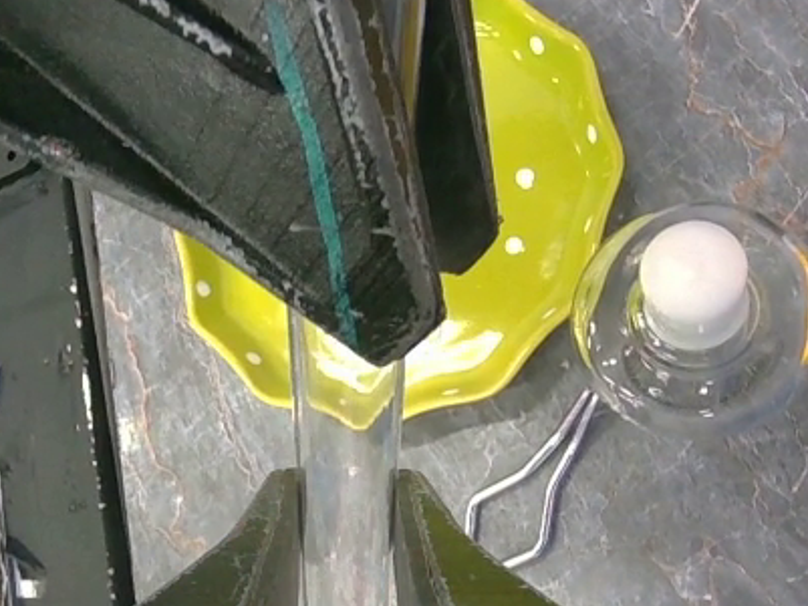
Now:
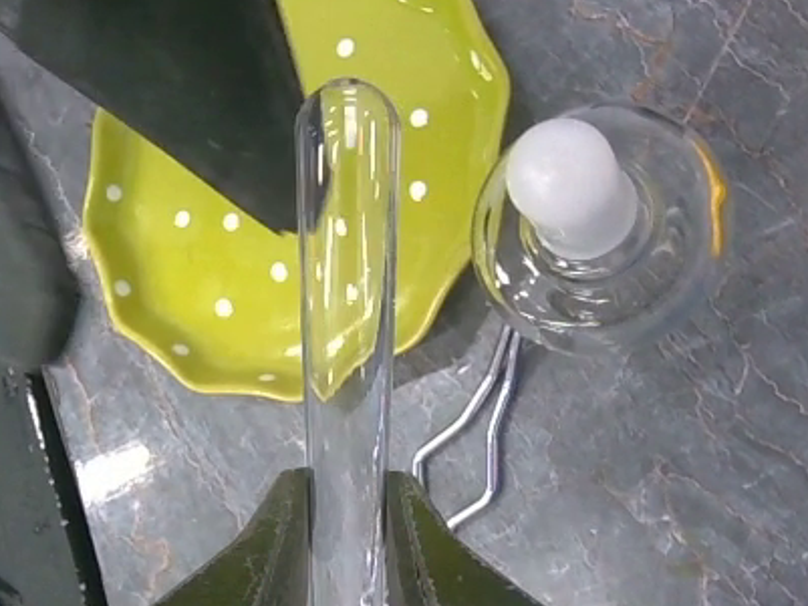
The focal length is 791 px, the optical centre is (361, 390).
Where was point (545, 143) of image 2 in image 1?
[685, 241]
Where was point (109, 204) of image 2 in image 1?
hidden
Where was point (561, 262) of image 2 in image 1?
[658, 343]
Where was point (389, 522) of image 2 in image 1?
on the gripper
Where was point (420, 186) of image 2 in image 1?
[516, 242]
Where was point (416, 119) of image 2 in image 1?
[521, 178]
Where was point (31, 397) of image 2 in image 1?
[85, 377]
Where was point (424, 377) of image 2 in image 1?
[490, 425]
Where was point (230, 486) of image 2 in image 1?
hidden
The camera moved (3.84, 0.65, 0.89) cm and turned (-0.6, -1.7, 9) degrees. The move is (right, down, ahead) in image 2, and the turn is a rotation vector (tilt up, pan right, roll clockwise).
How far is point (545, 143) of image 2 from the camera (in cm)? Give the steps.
Match in image 1: (685, 241)
Lens distortion: small
With the camera's turn undone = (685, 241) rotated by (0.6, 1.7, -9) degrees = (685, 179)
Parallax in x = 685 - 545 = 140 px
Pixels from centre = 685 - 361 = 324 px
Depth = (focal length * move right - pixels from centre * move ahead) / parallax = (791 * 3.84 - 324 * 0.89) / 140 = (3037.44 - 288.36) / 140 = 2749.08 / 140 = 19.6 cm
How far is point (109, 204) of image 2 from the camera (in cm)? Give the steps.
Match in image 1: hidden, so can't triangulate
Depth ≈ 35.8 cm
